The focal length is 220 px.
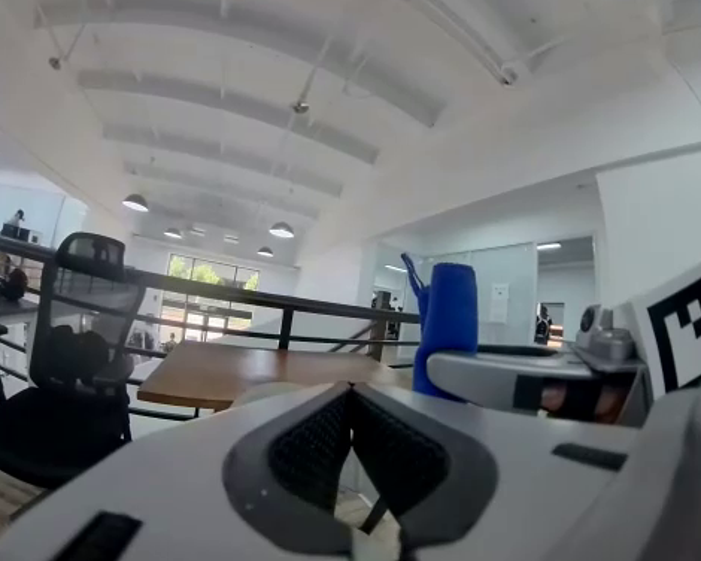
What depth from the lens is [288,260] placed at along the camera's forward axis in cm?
639.4

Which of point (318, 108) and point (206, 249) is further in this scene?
point (206, 249)

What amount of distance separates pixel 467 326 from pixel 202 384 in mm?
692

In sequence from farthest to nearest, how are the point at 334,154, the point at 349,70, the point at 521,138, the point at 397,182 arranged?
1. the point at 334,154
2. the point at 397,182
3. the point at 349,70
4. the point at 521,138

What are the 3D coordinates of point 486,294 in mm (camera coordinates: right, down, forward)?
(2356, 254, 3569)

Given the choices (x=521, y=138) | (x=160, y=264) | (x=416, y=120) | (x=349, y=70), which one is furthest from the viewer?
(x=160, y=264)

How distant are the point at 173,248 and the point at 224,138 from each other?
3.653m

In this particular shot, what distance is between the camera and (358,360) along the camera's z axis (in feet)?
3.920

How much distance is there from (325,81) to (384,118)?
0.991 meters

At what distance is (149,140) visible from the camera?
2.924 m

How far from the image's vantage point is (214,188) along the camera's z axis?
14.678 ft

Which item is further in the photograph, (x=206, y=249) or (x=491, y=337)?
(x=206, y=249)

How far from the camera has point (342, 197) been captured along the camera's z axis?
4.727m

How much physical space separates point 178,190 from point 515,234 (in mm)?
7097

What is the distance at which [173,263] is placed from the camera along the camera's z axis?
209.26 inches

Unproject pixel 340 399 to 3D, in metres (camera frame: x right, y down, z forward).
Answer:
(-0.004, 0.055, 0.098)

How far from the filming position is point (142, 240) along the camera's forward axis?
4810 millimetres

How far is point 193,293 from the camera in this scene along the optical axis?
3.222 feet

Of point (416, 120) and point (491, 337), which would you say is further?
point (491, 337)

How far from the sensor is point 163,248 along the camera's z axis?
5126 millimetres

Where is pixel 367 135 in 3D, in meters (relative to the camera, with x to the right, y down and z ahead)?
(0.289, -2.363, 3.263)

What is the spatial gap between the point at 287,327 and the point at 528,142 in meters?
2.425

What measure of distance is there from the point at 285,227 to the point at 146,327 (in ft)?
17.389
